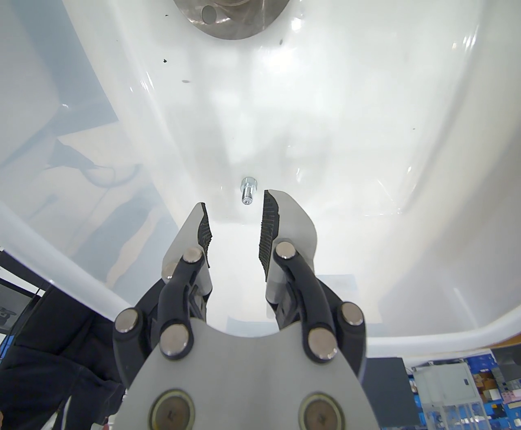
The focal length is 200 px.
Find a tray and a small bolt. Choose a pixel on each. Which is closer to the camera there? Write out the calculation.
Tray: pixel (346, 122), depth ≈ 11.4 cm
Small bolt: pixel (248, 189), depth ≈ 14.4 cm
Depths: 11.4 < 14.4
Closer: tray
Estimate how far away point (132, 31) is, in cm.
9.1
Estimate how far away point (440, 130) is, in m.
0.11
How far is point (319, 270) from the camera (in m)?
0.23
